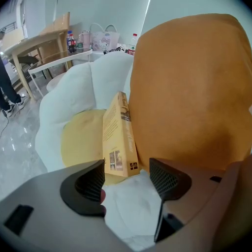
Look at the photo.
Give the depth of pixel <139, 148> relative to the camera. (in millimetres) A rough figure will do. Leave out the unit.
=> 158
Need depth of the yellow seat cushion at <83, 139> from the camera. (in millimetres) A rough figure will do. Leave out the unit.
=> 281
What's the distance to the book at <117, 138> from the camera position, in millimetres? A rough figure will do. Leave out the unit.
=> 181
